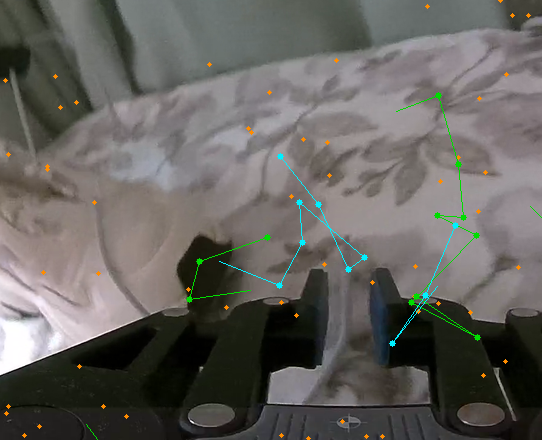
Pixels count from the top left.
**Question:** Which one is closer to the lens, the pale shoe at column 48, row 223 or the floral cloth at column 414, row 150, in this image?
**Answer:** It's the pale shoe.

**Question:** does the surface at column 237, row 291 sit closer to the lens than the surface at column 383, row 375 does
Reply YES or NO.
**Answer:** NO

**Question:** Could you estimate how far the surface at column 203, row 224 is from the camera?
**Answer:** About 7.9 inches from the camera.

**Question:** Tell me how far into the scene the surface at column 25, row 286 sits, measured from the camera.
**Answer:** Looks like 8.3 inches.

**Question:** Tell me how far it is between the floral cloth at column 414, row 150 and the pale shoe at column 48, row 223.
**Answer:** About 7.8 inches, straight-line.

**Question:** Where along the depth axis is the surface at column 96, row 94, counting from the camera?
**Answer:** Roughly 20.3 inches from the viewpoint.

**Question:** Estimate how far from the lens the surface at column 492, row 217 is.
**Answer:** Somewhere near 7.3 inches.

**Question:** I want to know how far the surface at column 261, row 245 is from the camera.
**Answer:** The camera is 9.4 inches from the surface at column 261, row 245.

